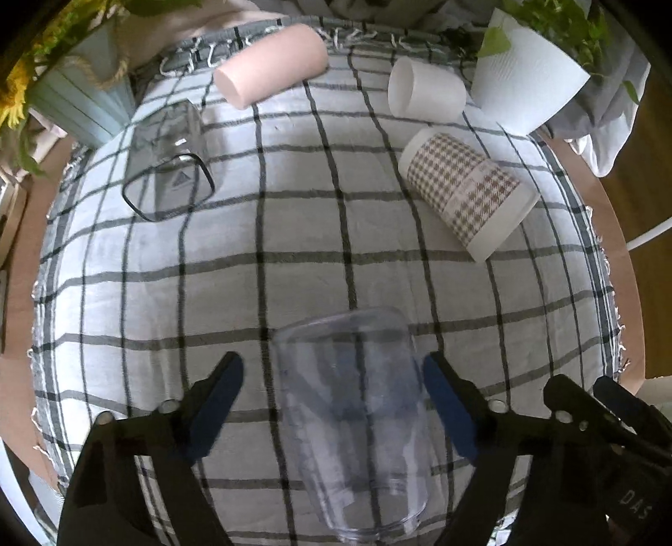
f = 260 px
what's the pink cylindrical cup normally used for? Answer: It's normally used for holding drinks.
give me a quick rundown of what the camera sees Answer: A gripper is over a cloth-covered table with several cups lying on their sides, clear containers, and plants in pots near the far edge.
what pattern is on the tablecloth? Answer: dark grid lines on white
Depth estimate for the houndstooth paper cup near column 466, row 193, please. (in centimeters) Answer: 13.8 centimeters.
